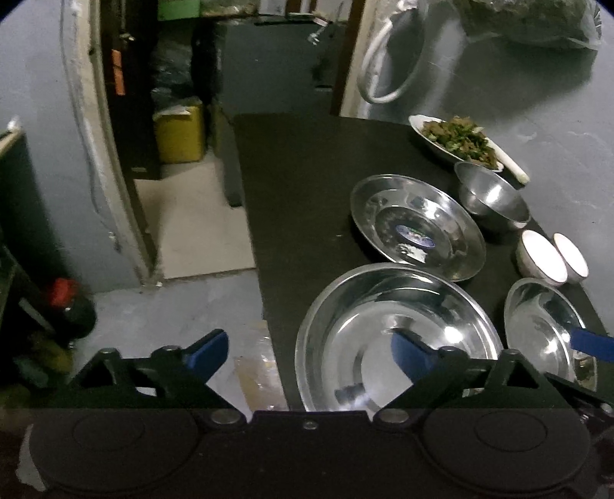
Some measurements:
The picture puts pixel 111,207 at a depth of 742 mm.
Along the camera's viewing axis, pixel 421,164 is 418 mm out.
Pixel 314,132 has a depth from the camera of 423 mm.
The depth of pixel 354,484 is 39 mm.
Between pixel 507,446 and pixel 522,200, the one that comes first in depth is pixel 507,446.
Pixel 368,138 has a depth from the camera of 440 mm.
